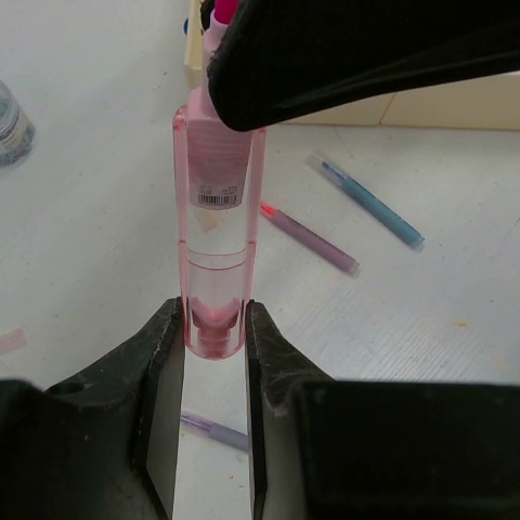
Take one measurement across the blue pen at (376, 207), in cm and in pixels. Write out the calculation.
Actual size ≈ 12.1 cm
Endpoints: (310, 154), (420, 243)
Size in the image = √((420 - 310)² + (243 - 154)²) = 141 px
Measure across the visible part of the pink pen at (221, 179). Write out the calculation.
Actual size ≈ 2.6 cm
Endpoints: (176, 179), (261, 179)
Size in the image = 261 - 176 = 85 px
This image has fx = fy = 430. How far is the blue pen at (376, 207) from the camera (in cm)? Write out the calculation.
Distance = focal length · actual size / size in the image = 430 · 12.1 / 141 = 36.9 cm
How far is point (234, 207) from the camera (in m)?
0.12
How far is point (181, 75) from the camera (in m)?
0.40
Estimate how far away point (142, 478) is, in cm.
7.7
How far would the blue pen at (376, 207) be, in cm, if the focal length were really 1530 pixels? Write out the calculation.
Distance = focal length · actual size / size in the image = 1530 · 12.1 / 141 = 131.3 cm
